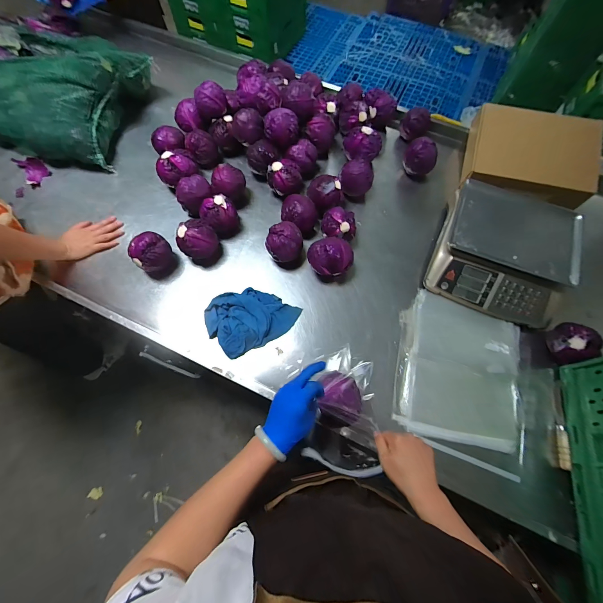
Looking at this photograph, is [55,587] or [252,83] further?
[55,587]

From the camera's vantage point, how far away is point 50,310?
42.89 inches

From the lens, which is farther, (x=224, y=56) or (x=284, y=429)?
(x=224, y=56)

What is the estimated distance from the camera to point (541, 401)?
57.9 cm

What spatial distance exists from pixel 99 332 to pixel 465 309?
1406 mm

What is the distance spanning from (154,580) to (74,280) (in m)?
0.749

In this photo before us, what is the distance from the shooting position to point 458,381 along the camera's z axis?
660mm

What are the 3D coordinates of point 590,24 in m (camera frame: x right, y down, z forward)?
(0.849, -0.813, 0.833)

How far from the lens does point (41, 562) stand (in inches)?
45.90

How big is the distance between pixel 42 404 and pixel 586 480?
1.893 m

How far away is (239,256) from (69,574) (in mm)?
1498

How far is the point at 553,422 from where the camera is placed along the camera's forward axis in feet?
1.812

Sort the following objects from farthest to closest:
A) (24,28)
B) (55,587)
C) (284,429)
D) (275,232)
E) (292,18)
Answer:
(292,18)
(55,587)
(24,28)
(275,232)
(284,429)

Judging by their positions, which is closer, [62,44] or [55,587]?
[62,44]

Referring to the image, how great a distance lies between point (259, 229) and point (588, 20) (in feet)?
3.762

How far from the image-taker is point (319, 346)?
711 mm

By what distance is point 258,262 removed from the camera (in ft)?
2.637

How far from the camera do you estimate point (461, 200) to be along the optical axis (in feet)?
2.190

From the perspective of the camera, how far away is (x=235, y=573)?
0.233 metres

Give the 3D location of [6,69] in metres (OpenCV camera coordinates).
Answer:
(-0.884, -0.694, 0.849)

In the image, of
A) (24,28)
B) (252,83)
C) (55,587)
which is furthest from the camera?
(55,587)

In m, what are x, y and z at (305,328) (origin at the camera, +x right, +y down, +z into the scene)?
(0.012, 0.070, 0.740)

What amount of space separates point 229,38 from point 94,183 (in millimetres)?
1267
